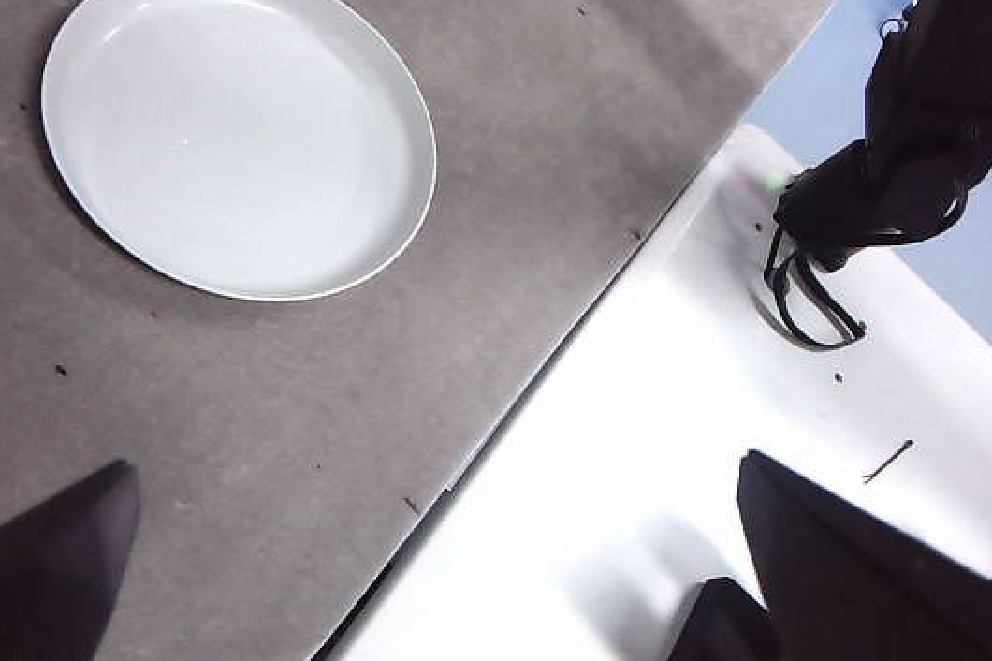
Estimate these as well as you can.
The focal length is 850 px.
> Determine if the grey plate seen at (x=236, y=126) is positioned left of the end effector. Answer yes or no.
yes
> tcp to the grey plate along the approach axis, how far
(Unit: inches)
Around 12.2 in forward.
